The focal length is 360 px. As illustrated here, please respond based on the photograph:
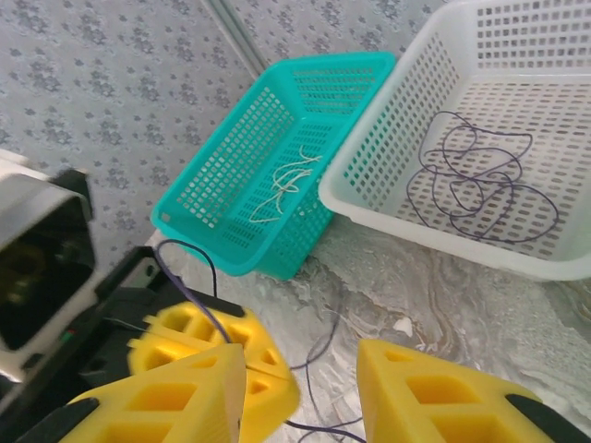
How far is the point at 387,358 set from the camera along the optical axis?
0.080 metres

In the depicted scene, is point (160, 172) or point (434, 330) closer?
point (434, 330)

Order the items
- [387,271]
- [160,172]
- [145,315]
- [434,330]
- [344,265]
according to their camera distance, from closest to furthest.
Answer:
1. [145,315]
2. [434,330]
3. [387,271]
4. [344,265]
5. [160,172]

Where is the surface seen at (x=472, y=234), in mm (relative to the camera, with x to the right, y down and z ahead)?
(191, 14, 391)

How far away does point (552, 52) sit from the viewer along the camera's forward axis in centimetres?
43.8

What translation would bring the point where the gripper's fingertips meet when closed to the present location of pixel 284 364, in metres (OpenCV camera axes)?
(-0.006, 0.020, 0.046)

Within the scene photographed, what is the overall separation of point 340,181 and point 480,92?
0.258 meters

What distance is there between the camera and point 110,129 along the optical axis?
671 mm

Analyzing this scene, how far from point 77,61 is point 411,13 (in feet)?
1.828

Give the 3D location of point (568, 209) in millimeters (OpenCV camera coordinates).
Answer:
(273, -13, 358)

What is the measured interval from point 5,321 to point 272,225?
1.444ft

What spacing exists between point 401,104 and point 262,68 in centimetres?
51.3

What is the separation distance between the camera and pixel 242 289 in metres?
0.517

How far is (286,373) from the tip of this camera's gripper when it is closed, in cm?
4.8

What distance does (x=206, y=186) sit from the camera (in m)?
0.587

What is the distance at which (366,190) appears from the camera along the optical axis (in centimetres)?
43.6

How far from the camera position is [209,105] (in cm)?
80.6

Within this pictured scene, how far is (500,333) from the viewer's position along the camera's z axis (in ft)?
1.094

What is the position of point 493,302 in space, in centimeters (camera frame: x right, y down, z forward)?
(19.3, 7.9, 35.1)

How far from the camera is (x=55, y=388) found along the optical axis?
0.415ft

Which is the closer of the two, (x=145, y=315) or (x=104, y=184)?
(x=145, y=315)

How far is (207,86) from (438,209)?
590 millimetres

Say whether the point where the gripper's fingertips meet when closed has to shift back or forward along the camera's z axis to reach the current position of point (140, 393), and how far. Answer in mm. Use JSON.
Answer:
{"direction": "back", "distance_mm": 25}

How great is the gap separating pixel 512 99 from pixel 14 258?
1.758 ft

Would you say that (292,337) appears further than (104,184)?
No

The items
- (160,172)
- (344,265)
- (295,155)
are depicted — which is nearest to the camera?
(344,265)

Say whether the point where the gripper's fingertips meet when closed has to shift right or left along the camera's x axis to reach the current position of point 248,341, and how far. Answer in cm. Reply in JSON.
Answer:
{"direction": "left", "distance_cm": 2.0}
